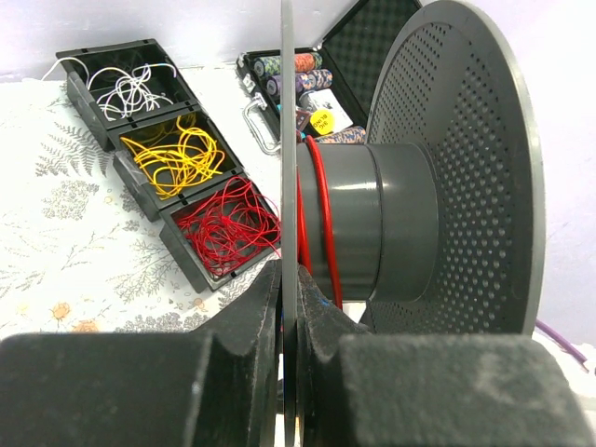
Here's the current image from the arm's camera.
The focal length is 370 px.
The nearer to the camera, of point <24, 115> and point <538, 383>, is point <538, 383>.
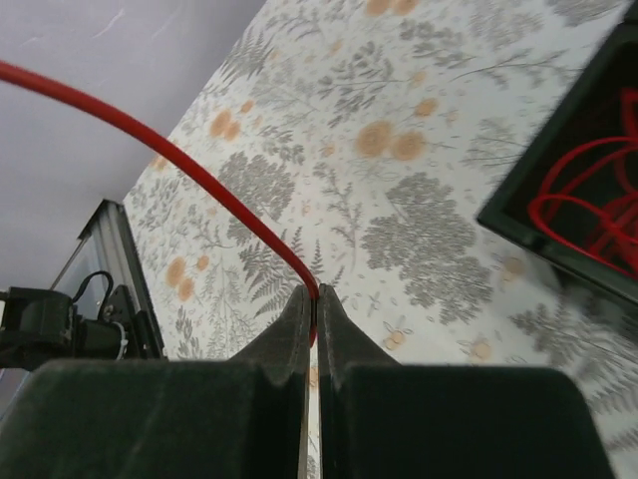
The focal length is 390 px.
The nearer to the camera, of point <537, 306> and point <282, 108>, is point <537, 306>.
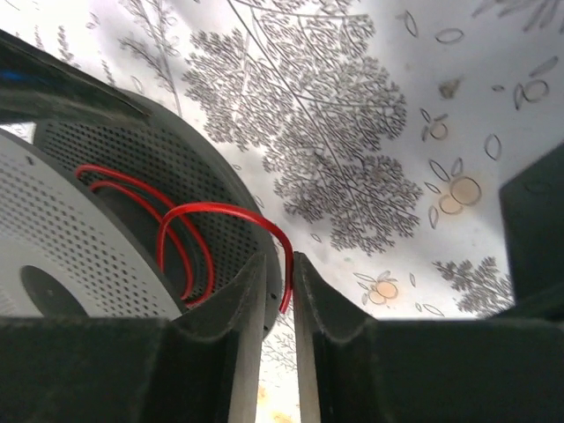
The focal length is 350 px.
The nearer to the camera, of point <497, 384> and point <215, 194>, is point <497, 384>.
